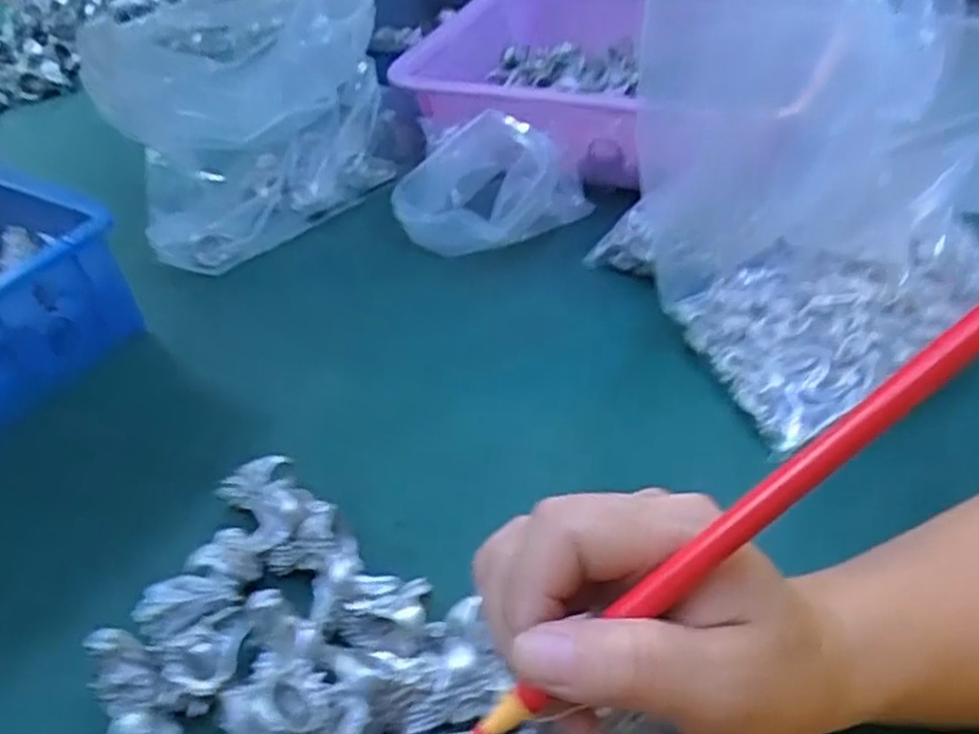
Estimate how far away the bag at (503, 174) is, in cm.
55.3
